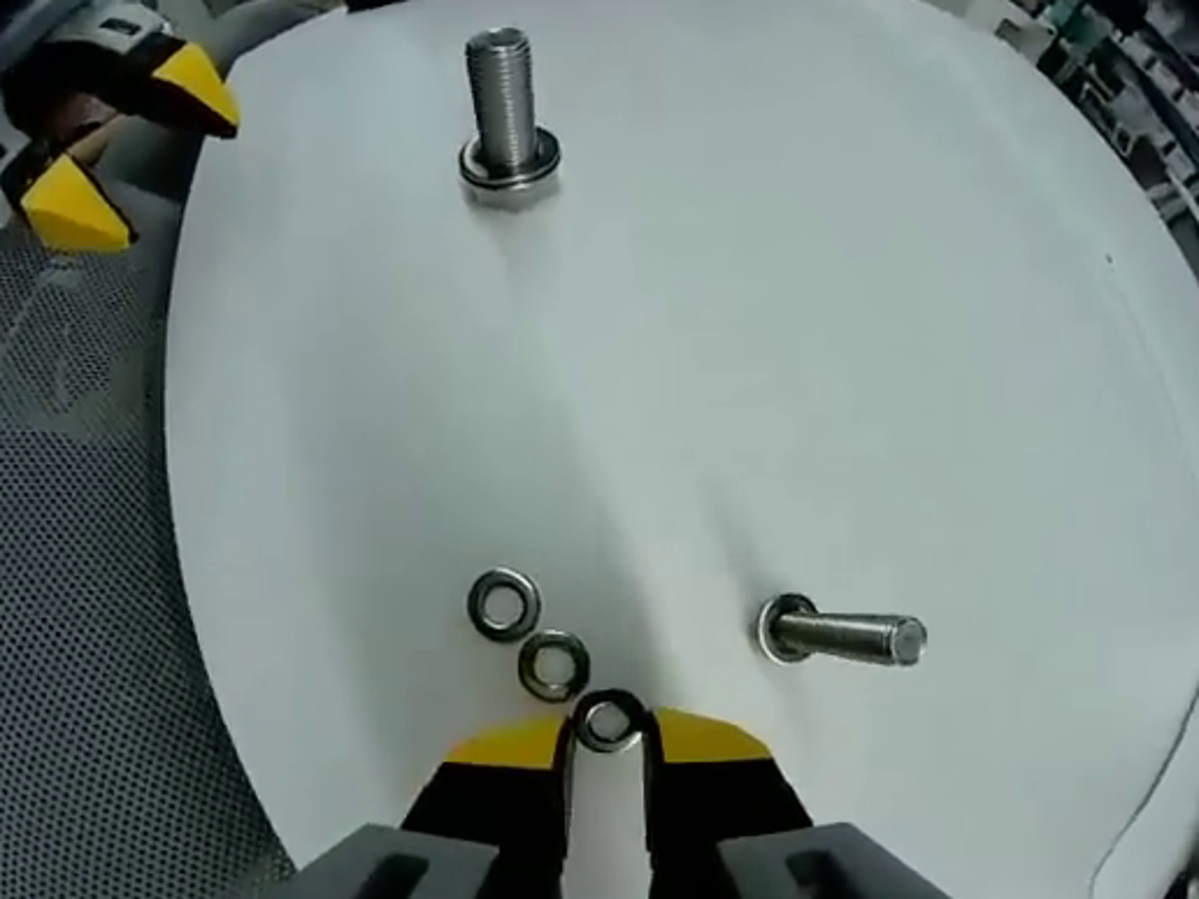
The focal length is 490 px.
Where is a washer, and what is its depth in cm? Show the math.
Location: (500, 577)
Edges: (504, 567), (504, 642)
Apparent span = 642 - 567 = 75 px
Real span: about 2.0 cm
Distance = focal length * real span / apparent span = 490 * 2.0 / 75 = 13.1 cm
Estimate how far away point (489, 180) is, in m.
0.142
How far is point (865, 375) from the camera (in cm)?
14.5
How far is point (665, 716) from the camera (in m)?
0.099
